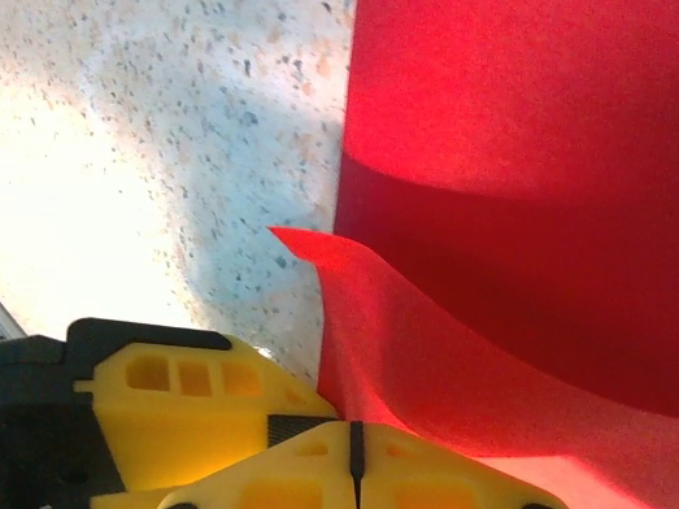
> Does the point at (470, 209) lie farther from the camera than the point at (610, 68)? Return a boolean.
true
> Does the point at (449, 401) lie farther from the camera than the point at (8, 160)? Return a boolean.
false
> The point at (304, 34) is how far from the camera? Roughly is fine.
about 10 cm
